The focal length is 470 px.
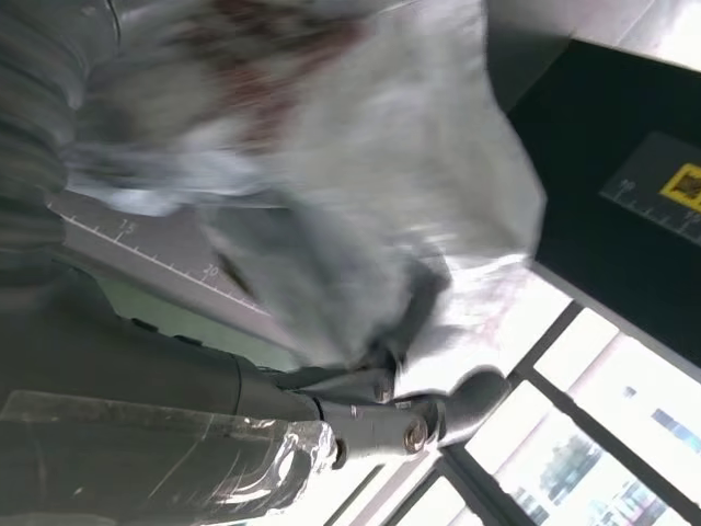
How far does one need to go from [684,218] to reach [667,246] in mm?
16

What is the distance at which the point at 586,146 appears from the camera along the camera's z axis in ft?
0.875

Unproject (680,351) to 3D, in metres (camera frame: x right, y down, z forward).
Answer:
(0.154, 0.041, 0.208)

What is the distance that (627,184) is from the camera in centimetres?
24.5

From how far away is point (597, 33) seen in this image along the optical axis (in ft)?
1.031

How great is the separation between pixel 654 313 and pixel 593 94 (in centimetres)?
13.9

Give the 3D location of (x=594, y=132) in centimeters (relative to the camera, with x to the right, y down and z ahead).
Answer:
(14.3, -7.7, 26.6)

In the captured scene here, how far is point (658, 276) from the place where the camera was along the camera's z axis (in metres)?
0.222

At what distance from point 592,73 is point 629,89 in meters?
0.027

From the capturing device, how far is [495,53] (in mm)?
275

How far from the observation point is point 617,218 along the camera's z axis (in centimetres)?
24.3

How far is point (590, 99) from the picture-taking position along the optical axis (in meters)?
0.275

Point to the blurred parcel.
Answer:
[358, 186]

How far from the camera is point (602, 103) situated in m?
0.270

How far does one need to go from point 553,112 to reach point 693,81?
0.074 meters
